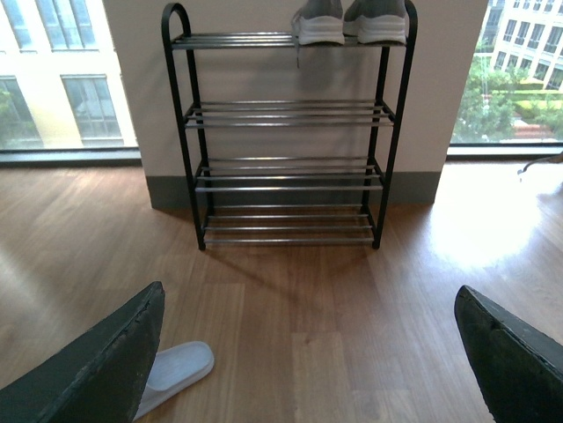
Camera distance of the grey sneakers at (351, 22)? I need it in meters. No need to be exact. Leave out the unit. 0.66
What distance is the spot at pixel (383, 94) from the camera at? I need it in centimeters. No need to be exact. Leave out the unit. 93
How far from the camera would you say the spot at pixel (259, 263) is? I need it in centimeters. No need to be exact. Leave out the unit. 92
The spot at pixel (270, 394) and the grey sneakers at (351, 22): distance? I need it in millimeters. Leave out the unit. 704
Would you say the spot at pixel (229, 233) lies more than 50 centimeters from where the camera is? Yes
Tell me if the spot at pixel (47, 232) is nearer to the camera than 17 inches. No
